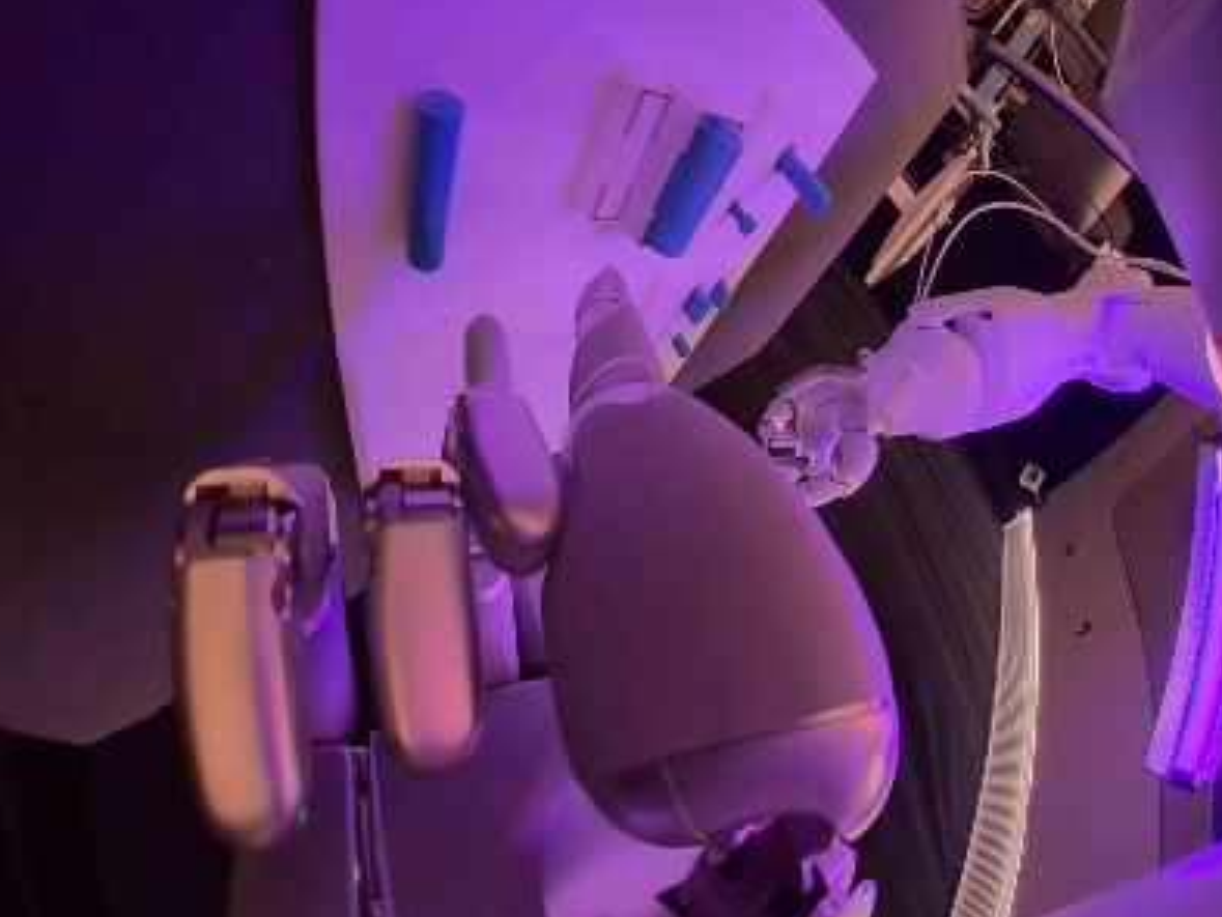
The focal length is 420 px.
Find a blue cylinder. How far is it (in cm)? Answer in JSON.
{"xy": [436, 144], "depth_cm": 10.8}
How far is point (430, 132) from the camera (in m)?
0.105
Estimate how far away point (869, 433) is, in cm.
37.0
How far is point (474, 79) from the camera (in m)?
0.113
